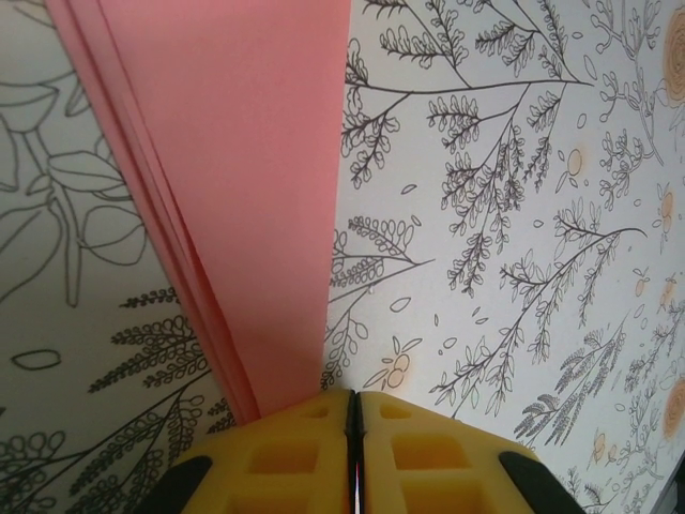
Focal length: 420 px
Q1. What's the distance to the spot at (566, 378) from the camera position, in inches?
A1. 6

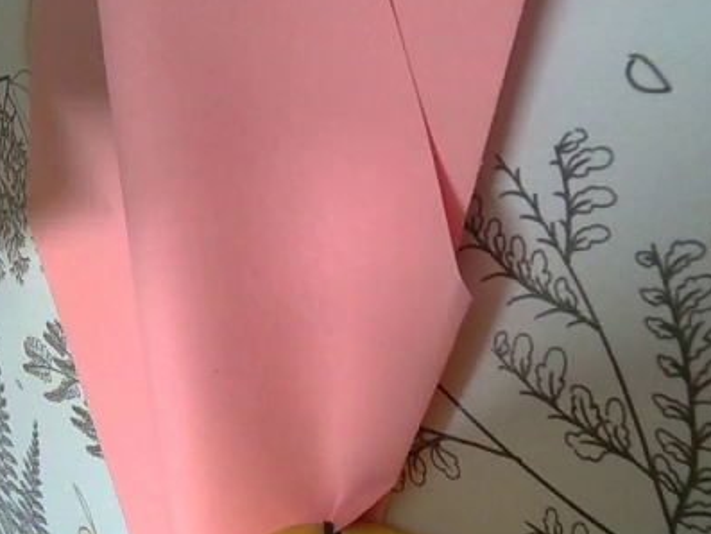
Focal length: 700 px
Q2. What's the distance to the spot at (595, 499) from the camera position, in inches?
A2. 3

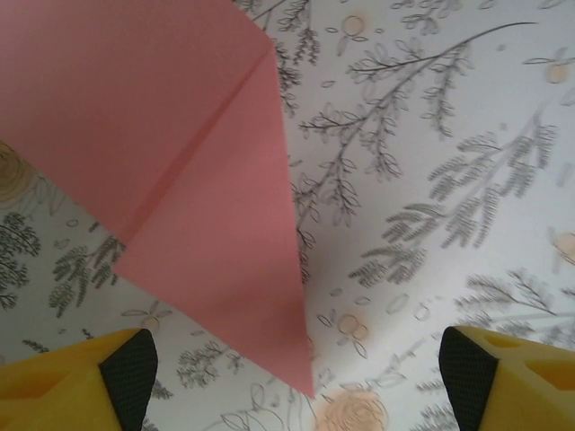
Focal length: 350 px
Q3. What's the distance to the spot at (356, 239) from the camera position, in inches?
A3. 6

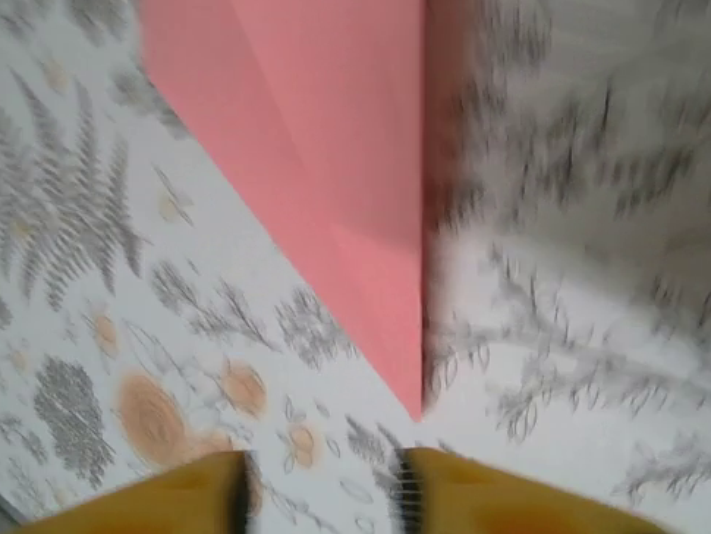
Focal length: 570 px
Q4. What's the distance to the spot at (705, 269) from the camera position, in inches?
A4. 5

